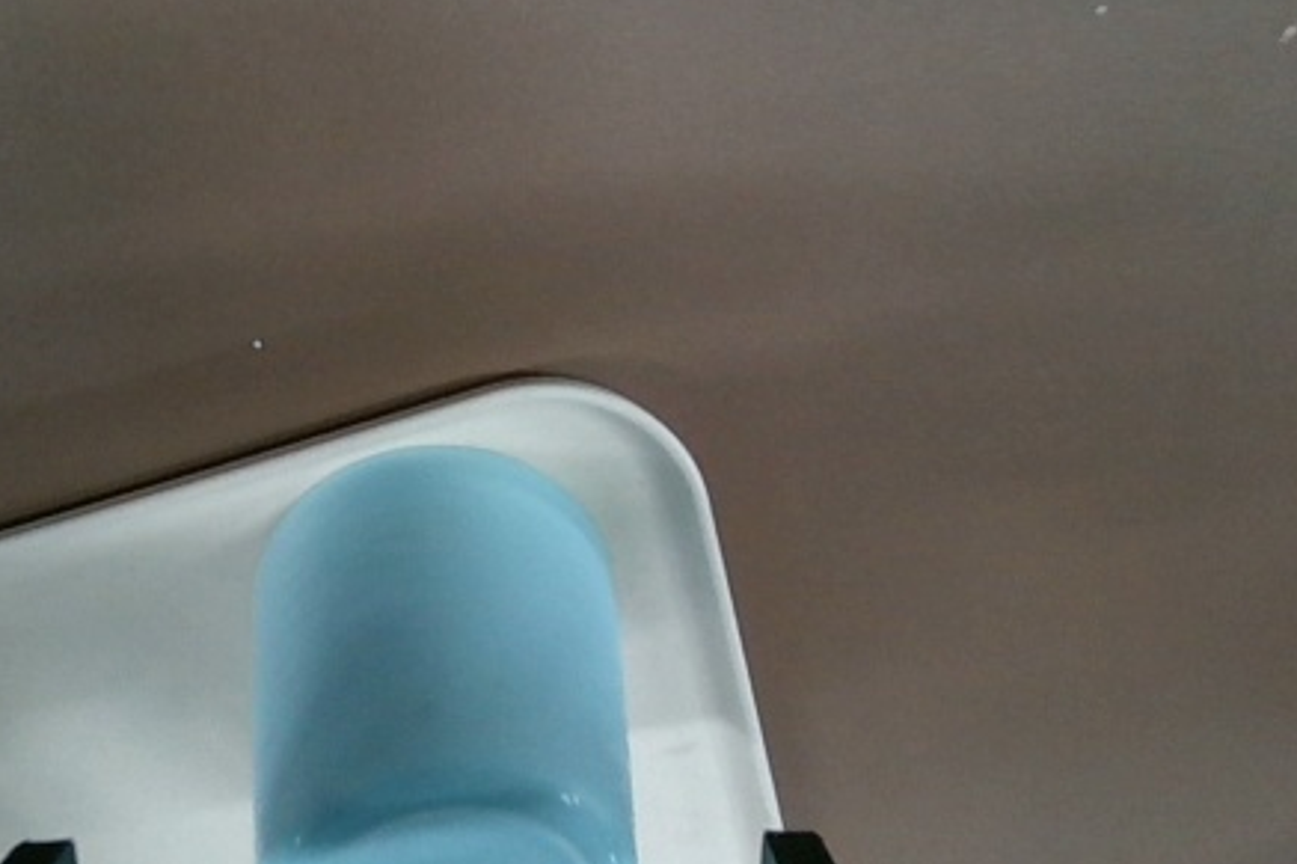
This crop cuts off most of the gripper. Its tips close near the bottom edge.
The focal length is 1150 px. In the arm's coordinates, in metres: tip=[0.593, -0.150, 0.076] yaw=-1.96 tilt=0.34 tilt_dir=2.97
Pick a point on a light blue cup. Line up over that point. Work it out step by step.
Light blue cup: pixel (446, 817)
Where the gripper would land: (426, 857)
Gap right in the picture ≈ 0.003 m
Gap up in the picture ≈ 0.009 m
Picture right, in the arm's axes = (cos(yaw), sin(yaw)) = (cos(-1.96), sin(-1.96)) = (-0.379, -0.925)
Picture up, in the arm's axes = (-sin(yaw), cos(yaw)) = (0.925, -0.379)
Move = gap right × picture right + gap up × picture up = 0.003 × (-0.379, -0.925) + 0.009 × (0.925, -0.379) = (0.007, -0.006) m
New position = tip + move = (0.593, -0.150) + (0.007, -0.006) = (0.600, -0.156) m
Distance to move = √(0.007² + (-0.006)²) = 0.009 m
Already lined up (within 0.02 m)? 0.009 < 0.02, so yes
